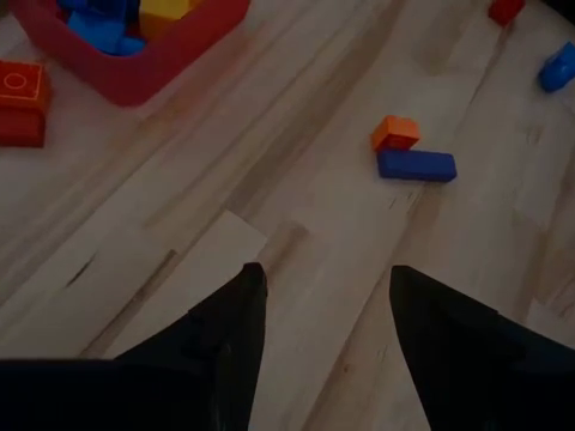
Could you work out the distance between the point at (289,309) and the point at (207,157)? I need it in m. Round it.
0.14 meters

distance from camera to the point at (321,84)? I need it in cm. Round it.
38 centimeters

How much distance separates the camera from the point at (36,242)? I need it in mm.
263 millimeters

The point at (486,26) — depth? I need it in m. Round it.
0.48 meters

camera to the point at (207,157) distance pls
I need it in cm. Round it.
32 centimeters

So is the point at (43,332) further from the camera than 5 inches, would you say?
Yes

